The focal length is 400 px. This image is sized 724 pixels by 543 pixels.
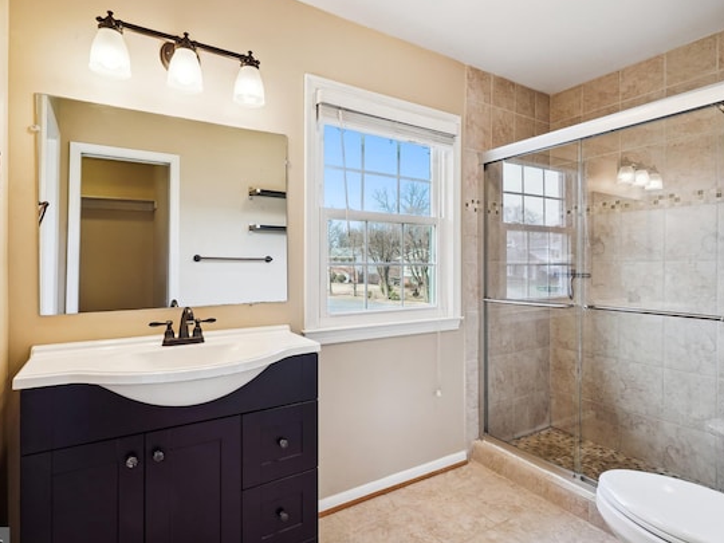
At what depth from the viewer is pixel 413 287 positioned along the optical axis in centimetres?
237

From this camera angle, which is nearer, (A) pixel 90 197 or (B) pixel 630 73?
(A) pixel 90 197

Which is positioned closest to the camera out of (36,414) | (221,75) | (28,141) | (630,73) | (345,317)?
(36,414)

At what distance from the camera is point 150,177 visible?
5.06ft

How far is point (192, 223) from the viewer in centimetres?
163

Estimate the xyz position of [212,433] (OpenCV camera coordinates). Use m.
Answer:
(-0.49, 0.52, 1.26)

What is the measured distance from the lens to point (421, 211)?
2.39m

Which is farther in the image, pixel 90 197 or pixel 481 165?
pixel 481 165

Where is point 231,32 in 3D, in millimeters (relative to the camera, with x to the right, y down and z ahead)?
(-577, -1049, 1715)

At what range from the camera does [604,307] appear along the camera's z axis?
97.2 inches

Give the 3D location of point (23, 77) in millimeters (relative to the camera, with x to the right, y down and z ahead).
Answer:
(-1181, -678, 1329)

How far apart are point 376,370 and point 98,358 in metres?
1.32

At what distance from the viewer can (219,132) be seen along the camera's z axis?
168 centimetres

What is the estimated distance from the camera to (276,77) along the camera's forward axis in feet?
6.02

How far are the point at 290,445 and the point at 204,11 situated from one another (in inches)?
70.6

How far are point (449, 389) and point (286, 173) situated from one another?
5.31ft

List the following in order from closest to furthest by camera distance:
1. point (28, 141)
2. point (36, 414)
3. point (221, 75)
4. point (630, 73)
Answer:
point (36, 414) → point (28, 141) → point (221, 75) → point (630, 73)

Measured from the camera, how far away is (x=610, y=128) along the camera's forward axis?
210 cm

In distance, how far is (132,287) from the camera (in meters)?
1.50

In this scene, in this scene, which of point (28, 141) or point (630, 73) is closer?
point (28, 141)

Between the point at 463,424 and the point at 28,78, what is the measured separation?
272cm

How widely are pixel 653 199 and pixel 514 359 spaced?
50.2 inches

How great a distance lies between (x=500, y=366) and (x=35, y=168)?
8.86 ft
